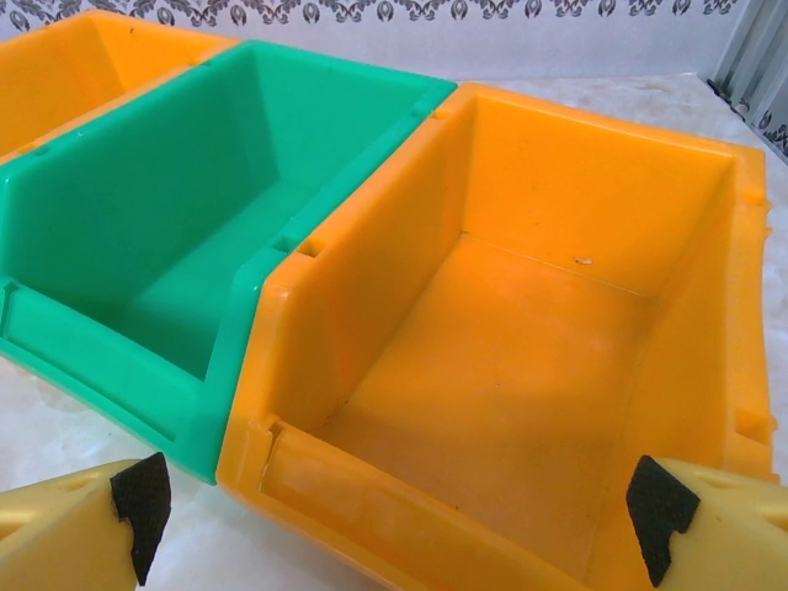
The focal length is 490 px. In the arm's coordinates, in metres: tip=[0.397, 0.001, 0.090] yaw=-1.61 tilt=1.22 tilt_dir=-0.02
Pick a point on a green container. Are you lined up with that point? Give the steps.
Green container: at (148, 211)
Going straight down, the gripper lands at: (402, 548)
Error right in the picture ≈ -0.115 m
Error up in the picture ≈ 0.144 m
Picture right, in the arm's axes = (cos(yaw), sin(yaw)) = (cos(-1.61), sin(-1.61)) = (-0.039, -0.999)
Picture up, in the arm's axes = (-sin(yaw), cos(yaw)) = (0.999, -0.039)
Move = error right × picture right + error up × picture up = -0.115 × (-0.039, -0.999) + 0.144 × (0.999, -0.039) = (0.148, 0.109) m
Goal = tip + move = (0.397, 0.001) + (0.148, 0.109) = (0.545, 0.110) m
Length of the move = √(0.148² + 0.109²) = 0.184 m
Lined up (within 0.02 m)? 0.184 ≥ 0.02, so no
